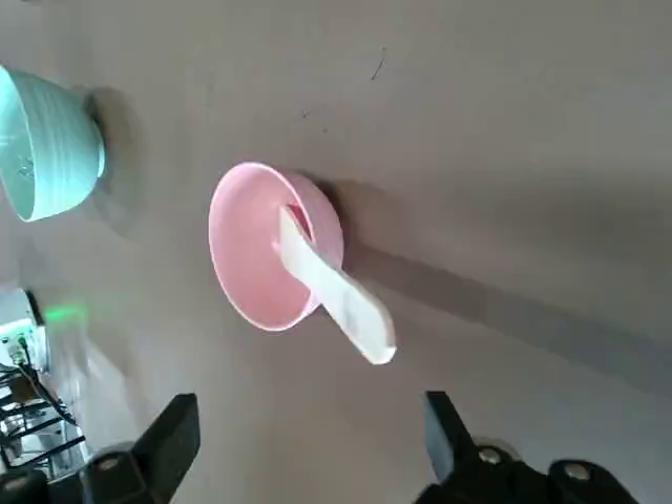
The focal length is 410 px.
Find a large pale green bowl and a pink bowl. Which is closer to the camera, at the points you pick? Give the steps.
Large pale green bowl: pixel (53, 151), depth ≈ 48.5 cm
Pink bowl: pixel (250, 194), depth ≈ 31.9 cm
Depths: 31.9 < 48.5
Closer to the camera: pink bowl
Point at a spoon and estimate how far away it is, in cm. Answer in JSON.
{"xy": [360, 314], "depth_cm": 17.5}
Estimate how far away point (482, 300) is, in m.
0.245
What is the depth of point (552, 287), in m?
0.217
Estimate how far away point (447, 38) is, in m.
0.230
